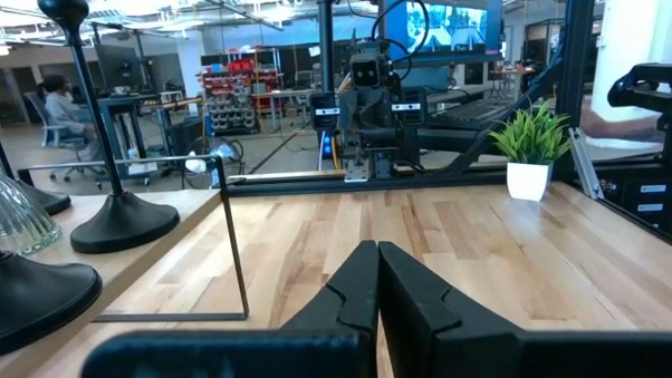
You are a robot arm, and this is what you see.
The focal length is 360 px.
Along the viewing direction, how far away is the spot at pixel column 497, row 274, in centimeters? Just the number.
35.5
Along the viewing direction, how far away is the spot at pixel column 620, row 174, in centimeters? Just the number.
69.5
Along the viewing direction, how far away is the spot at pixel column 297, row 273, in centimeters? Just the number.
38.9
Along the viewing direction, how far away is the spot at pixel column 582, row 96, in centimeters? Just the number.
65.5
